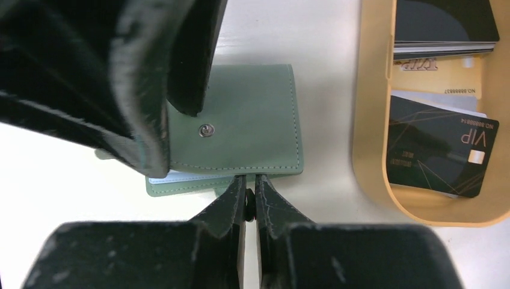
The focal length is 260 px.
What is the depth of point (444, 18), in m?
0.177
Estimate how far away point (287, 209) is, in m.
0.089
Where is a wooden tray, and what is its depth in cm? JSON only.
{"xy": [369, 151], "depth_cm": 15.8}
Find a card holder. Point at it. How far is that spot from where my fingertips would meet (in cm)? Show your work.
Where the fingertips would meet: at (250, 174), depth: about 15.0 cm
Card holder: at (252, 120), depth: about 14.6 cm
Forward = object depth - fingertip depth = 14.6 - 15.0 = -0.4 cm
Right of the fingertips: about 0.1 cm
Down from the fingertips: about -3.1 cm
Distance = sqrt(forward^2 + right^2 + down^2) = sqrt((-0.4)^2 + 0.1^2 + (-3.1)^2) = 3.1 cm
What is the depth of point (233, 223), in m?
0.076
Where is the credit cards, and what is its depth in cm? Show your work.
Pixel: (439, 151)
Opposite edges: (426, 188), (445, 109)
Size in pixels = sqrt((445 - 426)^2 + (188 - 109)^2) = 81 px
Physical size: about 5.4 cm
Distance = focal length * physical size / size in pixels = 260 * 5.4 / 81 = 17.3 cm
